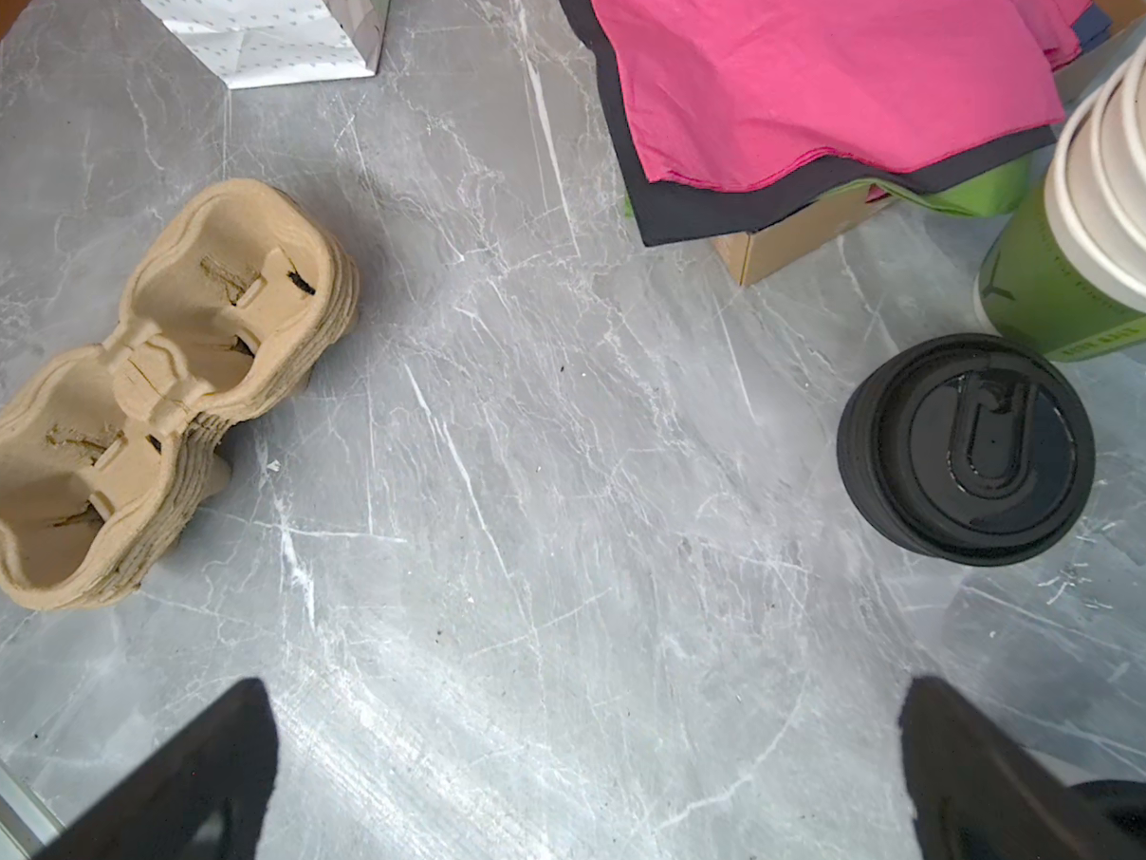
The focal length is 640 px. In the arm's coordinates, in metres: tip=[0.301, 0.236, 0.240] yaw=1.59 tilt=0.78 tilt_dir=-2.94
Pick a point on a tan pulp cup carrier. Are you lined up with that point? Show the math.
Tan pulp cup carrier: at (92, 468)
Where the gripper would land, going straight down: (666, 603)
Offset right in the image ≈ -0.307 m
Offset up in the image ≈ 0.065 m
Image right, in the arm's axes = (cos(yaw), sin(yaw)) = (cos(1.59), sin(1.59)) = (-0.019, 1.000)
Image up, in the arm's axes = (-sin(yaw), cos(yaw)) = (-1.000, -0.019)
Move = offset right · image right + offset up · image up = -0.307 · (-0.019, 1.000) + 0.065 · (-1.000, -0.019) = (-0.059, -0.308) m
New position = tip + move = (0.301, 0.236) + (-0.059, -0.308) = (0.242, -0.072) m
Distance to move = √((-0.059)² + (-0.308)²) = 0.314 m
Lined up (within 0.02 m)? 0.314 ≥ 0.02, so no
